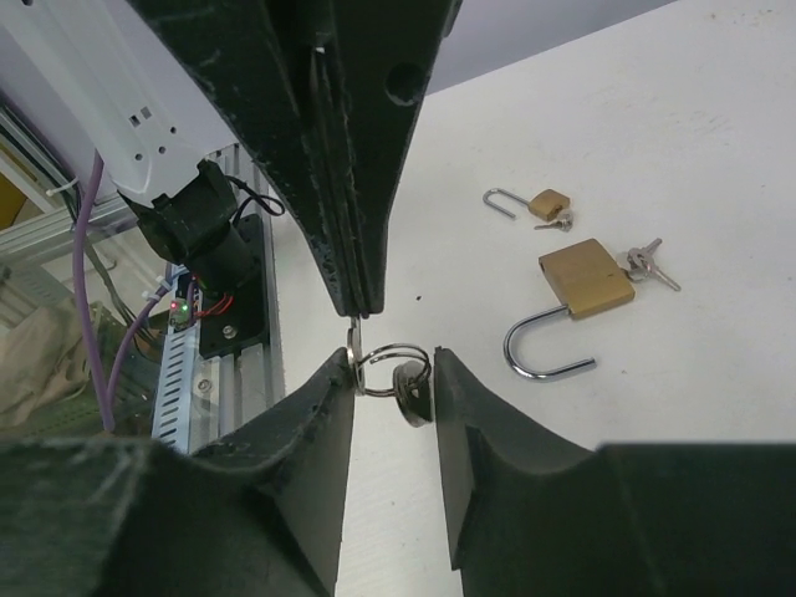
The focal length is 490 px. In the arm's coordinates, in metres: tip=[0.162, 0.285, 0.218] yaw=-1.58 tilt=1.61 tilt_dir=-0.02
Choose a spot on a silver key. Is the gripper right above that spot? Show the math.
Silver key: at (413, 397)
Where the gripper would land: (395, 359)
Error right in the image ≈ 0.005 m
Error up in the image ≈ -0.012 m
Image right, in the arm's axes = (cos(yaw), sin(yaw)) = (cos(-1.58), sin(-1.58)) = (-0.009, -1.000)
Image up, in the arm's axes = (-sin(yaw), cos(yaw)) = (1.000, -0.009)
Move = error right * image right + error up * image up = 0.005 * (-0.009, -1.000) + (-0.012) * (1.000, -0.009) = (-0.012, -0.005) m
Target = tip + move = (0.162, 0.285) + (-0.012, -0.005) = (0.150, 0.280) m
Length of the move = sqrt((-0.012)^2 + (-0.005)^2) = 0.013 m
Lined up (within 0.02 m)? 0.013 < 0.02, so yes
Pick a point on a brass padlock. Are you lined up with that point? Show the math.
Brass padlock: at (590, 285)
Where the gripper would land: (395, 359)
Error right in the image ≈ 0.104 m
Error up in the image ≈ 0.177 m
Image right, in the arm's axes = (cos(yaw), sin(yaw)) = (cos(-1.58), sin(-1.58)) = (-0.009, -1.000)
Image up, in the arm's axes = (-sin(yaw), cos(yaw)) = (1.000, -0.009)
Move = error right * image right + error up * image up = 0.104 * (-0.009, -1.000) + 0.177 * (1.000, -0.009) = (0.176, -0.106) m
Target = tip + move = (0.162, 0.285) + (0.176, -0.106) = (0.338, 0.179) m
Length of the move = sqrt(0.176^2 + (-0.106)^2) = 0.205 m
Lined up (within 0.02 m)? 0.205 >= 0.02, so no
